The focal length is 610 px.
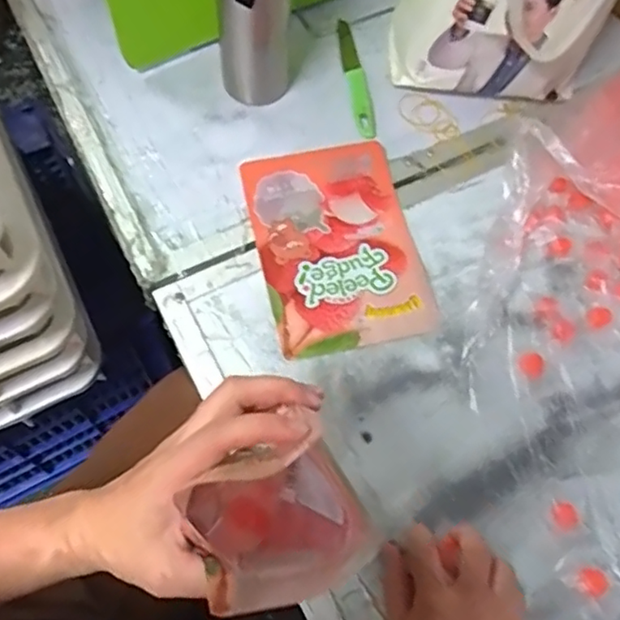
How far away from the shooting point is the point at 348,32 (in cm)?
76.1

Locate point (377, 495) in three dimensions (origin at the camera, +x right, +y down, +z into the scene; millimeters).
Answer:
(57, 156, 515)

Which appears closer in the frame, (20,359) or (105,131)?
(20,359)

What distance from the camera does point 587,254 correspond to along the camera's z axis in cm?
62.7

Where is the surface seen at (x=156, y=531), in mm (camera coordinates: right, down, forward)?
(-84, 122, 335)

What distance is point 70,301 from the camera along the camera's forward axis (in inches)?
24.24

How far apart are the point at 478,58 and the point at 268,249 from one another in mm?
304

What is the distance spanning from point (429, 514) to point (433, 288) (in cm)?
21.5

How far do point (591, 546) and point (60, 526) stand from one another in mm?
408

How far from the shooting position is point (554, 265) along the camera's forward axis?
24.61 inches

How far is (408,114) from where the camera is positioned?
2.302ft

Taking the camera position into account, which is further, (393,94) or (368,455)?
(393,94)

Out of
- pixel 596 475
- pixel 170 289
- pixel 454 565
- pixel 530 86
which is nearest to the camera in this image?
pixel 454 565

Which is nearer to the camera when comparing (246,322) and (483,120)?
(246,322)

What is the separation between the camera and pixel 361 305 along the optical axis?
0.590m

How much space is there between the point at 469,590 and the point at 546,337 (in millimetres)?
252

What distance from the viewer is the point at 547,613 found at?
47.3 centimetres

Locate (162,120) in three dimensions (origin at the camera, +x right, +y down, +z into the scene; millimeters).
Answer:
(-164, -211, 682)

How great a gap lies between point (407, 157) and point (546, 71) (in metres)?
0.170

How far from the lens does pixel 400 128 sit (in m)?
0.692

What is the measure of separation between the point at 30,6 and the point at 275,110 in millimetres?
332

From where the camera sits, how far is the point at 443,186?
26.17 inches

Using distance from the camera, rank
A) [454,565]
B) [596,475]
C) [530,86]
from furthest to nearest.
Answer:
1. [530,86]
2. [596,475]
3. [454,565]
